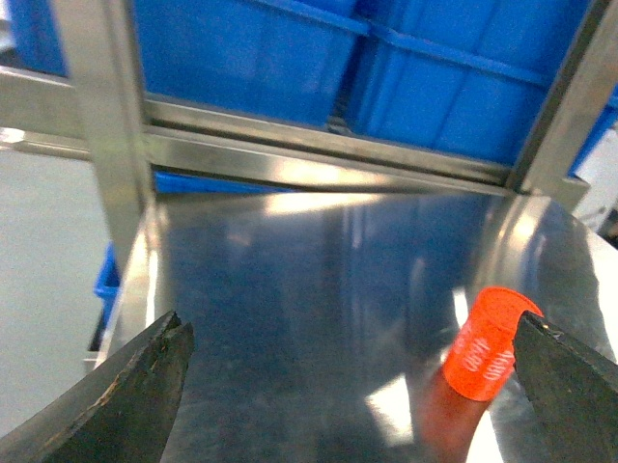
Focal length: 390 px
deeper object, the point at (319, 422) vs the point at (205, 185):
the point at (205, 185)
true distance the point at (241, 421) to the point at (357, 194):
36.7 centimeters
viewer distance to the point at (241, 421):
27.7 centimeters
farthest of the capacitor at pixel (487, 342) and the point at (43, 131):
the point at (43, 131)
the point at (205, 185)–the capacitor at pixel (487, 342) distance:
41.6 centimeters
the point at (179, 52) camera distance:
54.3 centimeters
